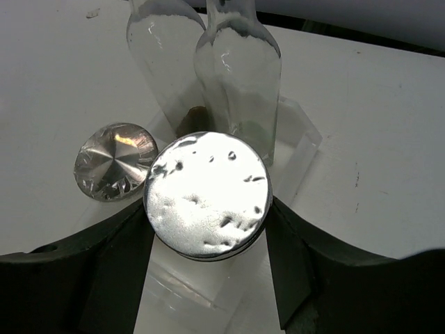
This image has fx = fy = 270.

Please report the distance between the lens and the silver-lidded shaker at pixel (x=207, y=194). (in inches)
4.6 inches
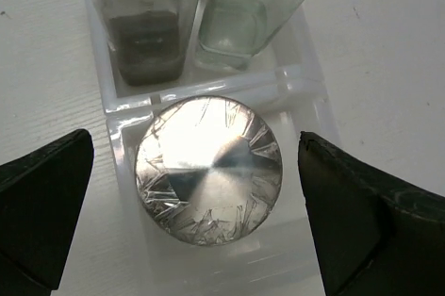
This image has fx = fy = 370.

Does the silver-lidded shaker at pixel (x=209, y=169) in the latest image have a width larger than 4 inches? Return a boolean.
False
